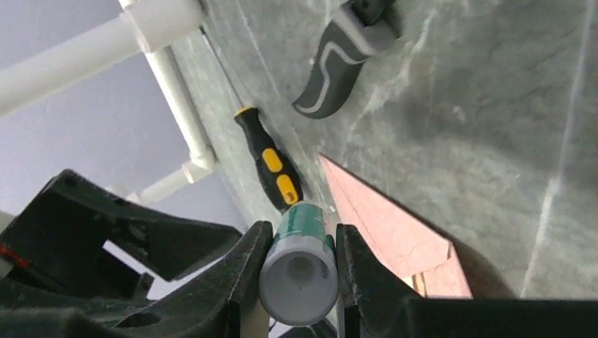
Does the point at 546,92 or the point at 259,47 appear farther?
the point at 259,47

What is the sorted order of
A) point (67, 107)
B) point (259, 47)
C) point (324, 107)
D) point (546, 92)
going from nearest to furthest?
point (546, 92), point (324, 107), point (259, 47), point (67, 107)

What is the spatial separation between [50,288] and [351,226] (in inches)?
8.31

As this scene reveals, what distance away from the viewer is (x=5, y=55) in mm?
674

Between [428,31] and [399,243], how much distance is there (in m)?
0.121

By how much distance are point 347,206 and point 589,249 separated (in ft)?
0.537

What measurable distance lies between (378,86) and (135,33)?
0.675 feet

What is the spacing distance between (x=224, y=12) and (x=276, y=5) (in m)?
0.090

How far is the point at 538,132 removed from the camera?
11.2 cm

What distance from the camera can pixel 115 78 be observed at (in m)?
0.733

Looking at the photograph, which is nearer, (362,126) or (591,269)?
(591,269)

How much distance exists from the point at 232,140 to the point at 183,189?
0.331 meters

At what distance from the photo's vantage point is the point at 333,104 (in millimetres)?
198

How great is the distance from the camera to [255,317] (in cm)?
10.6

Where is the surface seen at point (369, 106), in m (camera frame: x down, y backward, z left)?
(-0.025, -0.186, -0.029)

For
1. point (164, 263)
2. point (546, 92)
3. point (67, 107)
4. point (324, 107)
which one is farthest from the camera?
point (67, 107)

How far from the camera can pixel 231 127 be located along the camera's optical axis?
48.0 centimetres

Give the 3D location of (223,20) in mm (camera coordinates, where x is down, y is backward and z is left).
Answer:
(-96, -305, 49)

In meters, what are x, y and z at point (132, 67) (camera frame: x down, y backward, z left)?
(-0.157, -0.738, 0.258)

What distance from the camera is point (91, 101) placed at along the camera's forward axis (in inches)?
28.63

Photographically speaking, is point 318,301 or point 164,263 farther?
point 164,263

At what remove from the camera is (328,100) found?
193 mm

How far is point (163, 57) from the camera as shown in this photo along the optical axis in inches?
21.92
